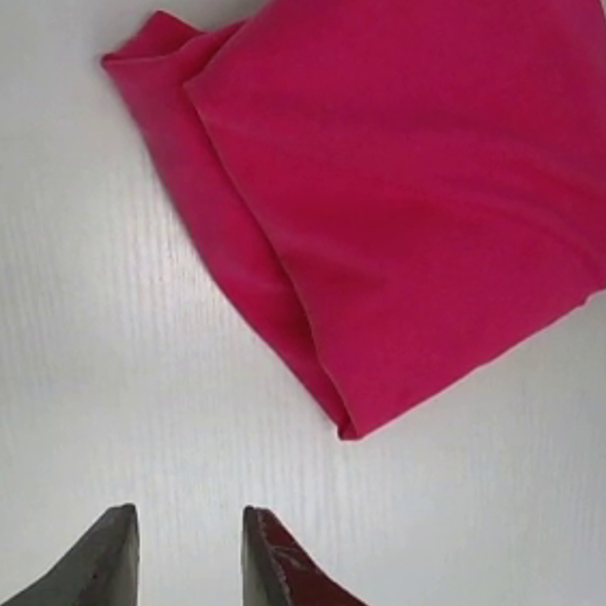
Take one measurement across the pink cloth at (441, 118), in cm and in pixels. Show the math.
Physical size ≈ 18.0 cm
Edge pixels: (202, 258), (605, 23)
Size in pixels = √((605 − 202)² + (258 − 23)²) = 467 px
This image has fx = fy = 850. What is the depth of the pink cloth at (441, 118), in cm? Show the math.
Depth = focal length × physical size ÷ size in pixels = 850 × 18.0 ÷ 467 = 32.8 cm
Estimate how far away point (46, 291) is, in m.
0.366
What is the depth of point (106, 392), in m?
0.383
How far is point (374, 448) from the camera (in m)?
0.412
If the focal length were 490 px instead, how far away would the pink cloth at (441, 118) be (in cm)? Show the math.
Depth = focal length × physical size ÷ size in pixels = 490 × 18.0 ÷ 467 = 18.9 cm
